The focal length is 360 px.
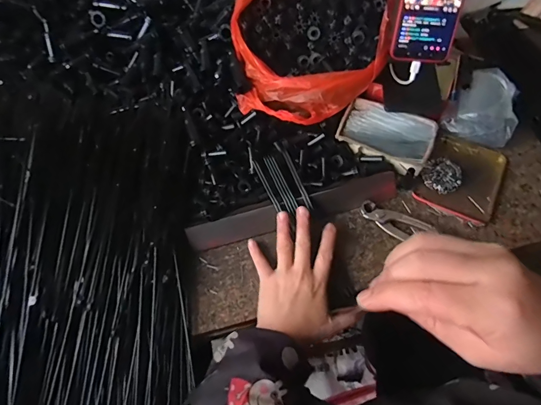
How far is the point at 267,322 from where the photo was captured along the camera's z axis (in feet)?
1.349

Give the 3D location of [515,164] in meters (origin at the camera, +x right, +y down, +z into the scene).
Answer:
(0.346, -0.054, 0.508)

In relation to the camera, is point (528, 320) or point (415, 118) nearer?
point (528, 320)

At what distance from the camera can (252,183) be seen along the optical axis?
1.672ft

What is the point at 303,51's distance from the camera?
528 mm

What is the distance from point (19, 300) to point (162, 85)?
339mm

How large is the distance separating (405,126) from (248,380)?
0.391m

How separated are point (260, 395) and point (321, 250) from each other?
0.173 meters

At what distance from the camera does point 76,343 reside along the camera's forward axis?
1.290 feet

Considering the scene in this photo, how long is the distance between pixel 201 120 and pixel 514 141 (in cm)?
46.1

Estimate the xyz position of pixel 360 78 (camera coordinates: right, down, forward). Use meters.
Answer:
(0.121, -0.166, 0.478)

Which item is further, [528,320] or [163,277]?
[163,277]

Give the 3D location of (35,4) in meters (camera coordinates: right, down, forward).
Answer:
(-0.394, -0.334, 0.601)

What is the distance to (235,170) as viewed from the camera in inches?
20.06

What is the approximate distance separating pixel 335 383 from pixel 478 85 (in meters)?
0.883

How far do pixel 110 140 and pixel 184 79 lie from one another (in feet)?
0.540

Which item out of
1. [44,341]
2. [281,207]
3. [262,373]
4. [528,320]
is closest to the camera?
[528,320]

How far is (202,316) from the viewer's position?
44.5cm

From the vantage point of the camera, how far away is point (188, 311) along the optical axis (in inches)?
17.52

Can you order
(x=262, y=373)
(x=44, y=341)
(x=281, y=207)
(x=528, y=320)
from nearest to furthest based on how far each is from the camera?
(x=528, y=320) < (x=262, y=373) < (x=44, y=341) < (x=281, y=207)

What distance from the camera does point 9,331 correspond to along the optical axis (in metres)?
0.378

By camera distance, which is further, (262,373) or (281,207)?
(281,207)

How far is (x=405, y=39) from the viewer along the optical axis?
46.4cm
